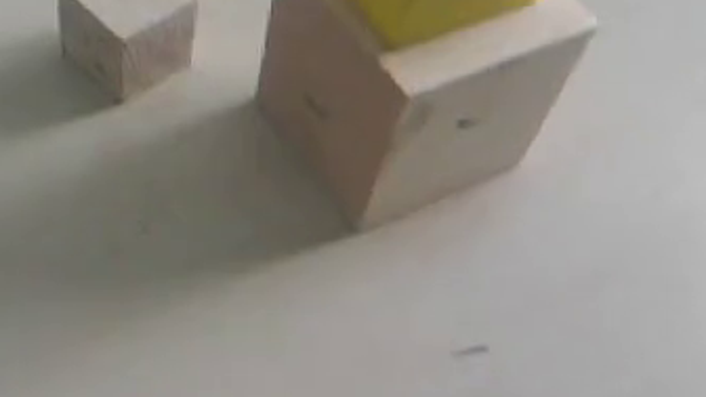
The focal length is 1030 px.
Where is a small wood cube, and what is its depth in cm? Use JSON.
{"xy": [129, 26], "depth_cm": 39.1}
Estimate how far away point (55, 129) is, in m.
0.410
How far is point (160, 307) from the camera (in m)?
0.368
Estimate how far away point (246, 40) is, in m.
0.446
